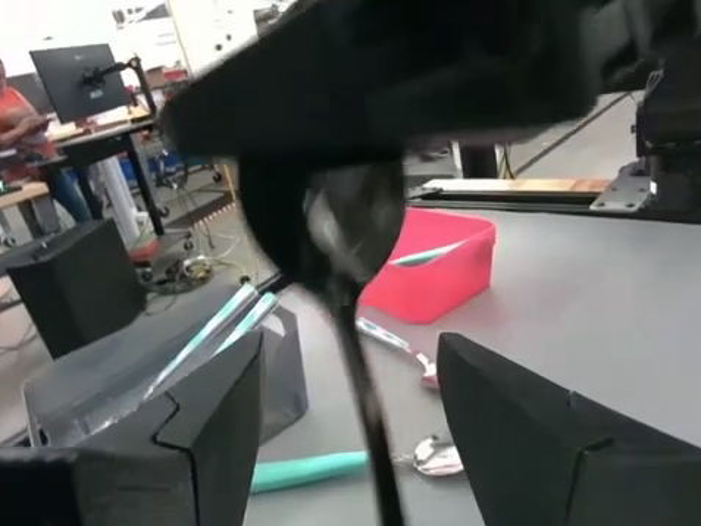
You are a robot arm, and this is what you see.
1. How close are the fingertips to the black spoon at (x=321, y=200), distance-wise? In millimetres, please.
36
